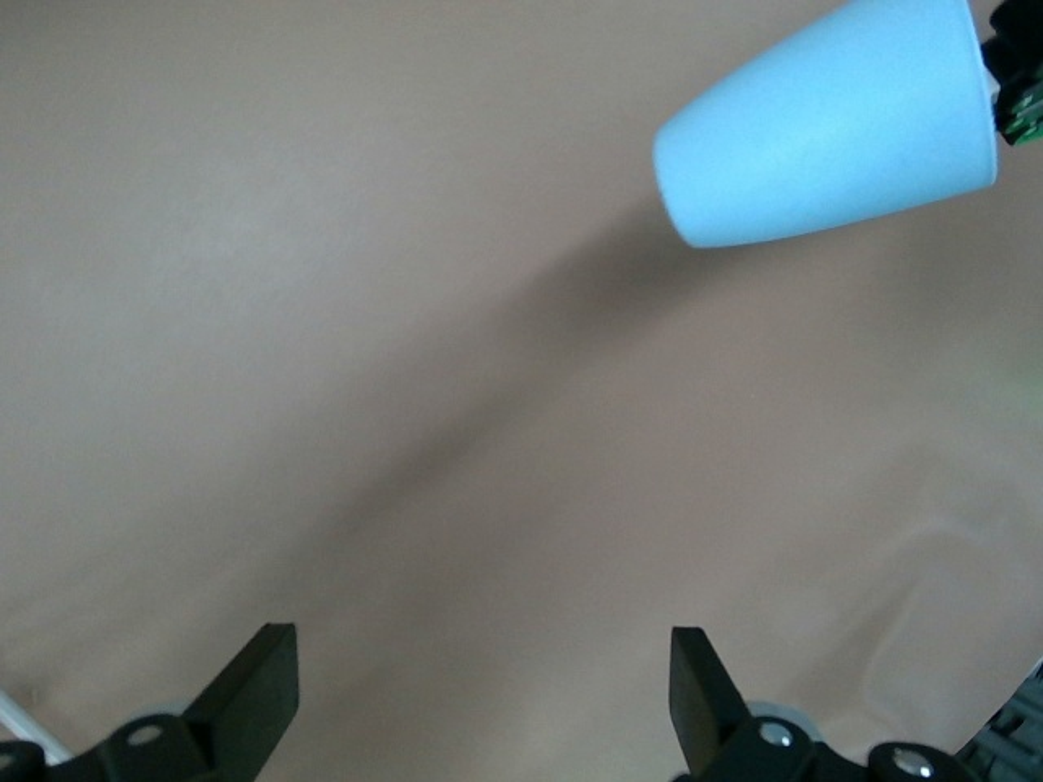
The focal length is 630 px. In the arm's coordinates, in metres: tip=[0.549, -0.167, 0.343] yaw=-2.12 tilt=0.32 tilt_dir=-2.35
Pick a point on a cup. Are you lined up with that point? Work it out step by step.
Cup: pixel (841, 123)
Spot straight below the gripper: (378, 415)
Gap right in the image ≈ 0.161 m
Gap up in the image ≈ 0.153 m
Image right, in the arm's axes = (cos(yaw), sin(yaw)) = (cos(-2.12), sin(-2.12)) = (-0.522, -0.853)
Image up, in the arm's axes = (-sin(yaw), cos(yaw)) = (0.853, -0.522)
Move = gap right · image right + gap up · image up = 0.161 · (-0.522, -0.853) + 0.153 · (0.853, -0.522) = (0.046, -0.217) m
Goal = tip + move = (0.549, -0.167) + (0.046, -0.217) = (0.595, -0.384) m
Length of the move = √(0.046² + (-0.217)²) = 0.222 m
Lined up (within 0.02 m)? 0.222 ≥ 0.02, so no
